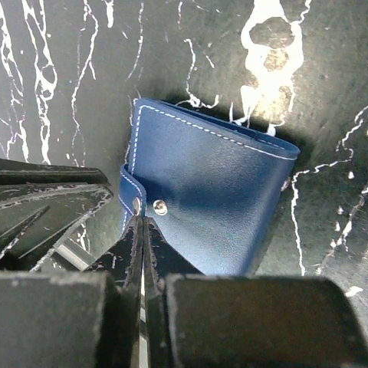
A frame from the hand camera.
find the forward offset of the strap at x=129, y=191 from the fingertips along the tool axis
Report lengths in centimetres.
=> 2.5 cm.
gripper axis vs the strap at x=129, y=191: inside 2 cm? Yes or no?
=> Yes.
